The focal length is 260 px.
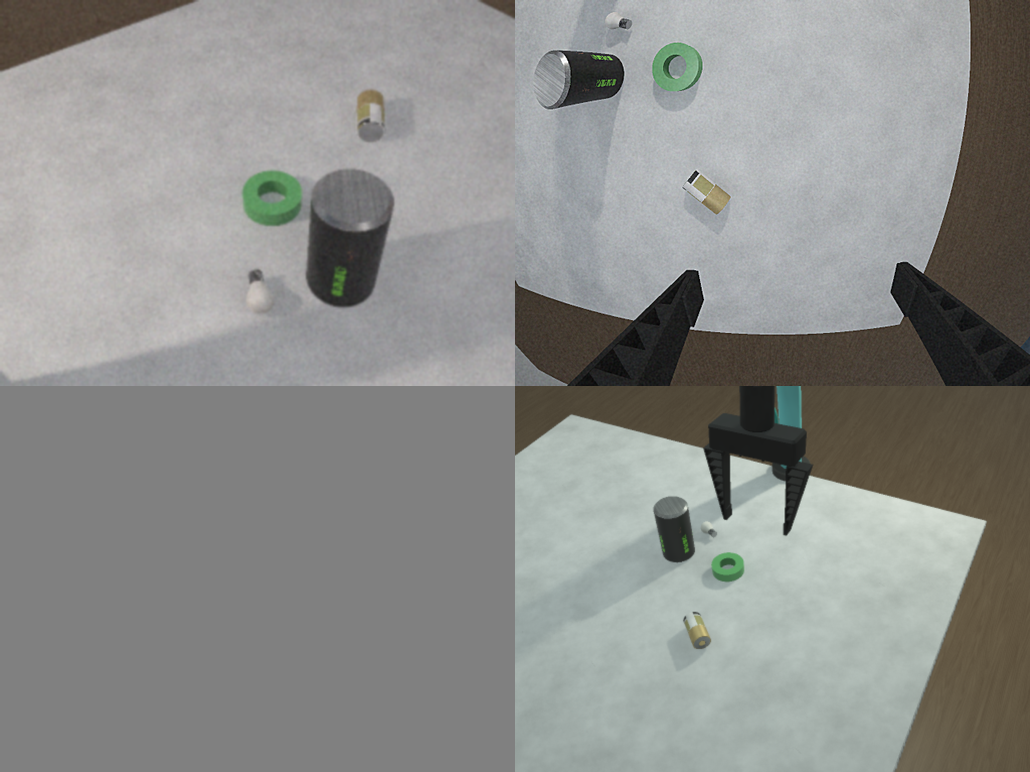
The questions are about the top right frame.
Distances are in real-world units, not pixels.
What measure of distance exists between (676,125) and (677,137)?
0.016m

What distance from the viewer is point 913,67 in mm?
290

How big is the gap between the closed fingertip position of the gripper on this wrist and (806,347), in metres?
1.962

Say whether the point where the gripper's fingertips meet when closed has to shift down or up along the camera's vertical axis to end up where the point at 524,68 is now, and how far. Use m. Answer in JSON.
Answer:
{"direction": "up", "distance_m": 0.266}

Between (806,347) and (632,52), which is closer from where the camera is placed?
(632,52)

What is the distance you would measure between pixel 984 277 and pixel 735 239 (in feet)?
6.966

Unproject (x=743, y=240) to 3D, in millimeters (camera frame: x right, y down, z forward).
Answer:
(-46, 75, 399)

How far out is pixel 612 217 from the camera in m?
0.385

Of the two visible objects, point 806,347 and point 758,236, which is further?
point 806,347

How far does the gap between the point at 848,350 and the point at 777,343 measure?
592 millimetres

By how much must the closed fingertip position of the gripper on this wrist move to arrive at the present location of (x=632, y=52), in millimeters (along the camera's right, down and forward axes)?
(-205, -235, 171)

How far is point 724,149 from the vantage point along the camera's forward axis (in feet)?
1.118

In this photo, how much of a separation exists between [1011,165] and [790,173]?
5.408ft

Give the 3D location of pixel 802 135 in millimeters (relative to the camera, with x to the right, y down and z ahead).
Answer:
(40, -76, 333)

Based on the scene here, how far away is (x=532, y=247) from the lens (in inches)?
16.77

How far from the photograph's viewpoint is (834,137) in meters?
0.333

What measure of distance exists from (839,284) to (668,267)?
31.2cm

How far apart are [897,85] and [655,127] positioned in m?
0.339

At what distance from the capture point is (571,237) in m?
0.406

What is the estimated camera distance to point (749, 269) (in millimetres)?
422

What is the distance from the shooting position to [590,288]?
462 mm

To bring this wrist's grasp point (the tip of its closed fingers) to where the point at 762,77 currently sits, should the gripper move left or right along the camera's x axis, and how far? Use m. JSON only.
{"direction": "left", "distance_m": 0.024}

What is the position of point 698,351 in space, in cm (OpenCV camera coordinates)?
(-59.3, 128.0, 174.5)

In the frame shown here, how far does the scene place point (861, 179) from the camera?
0.357 metres
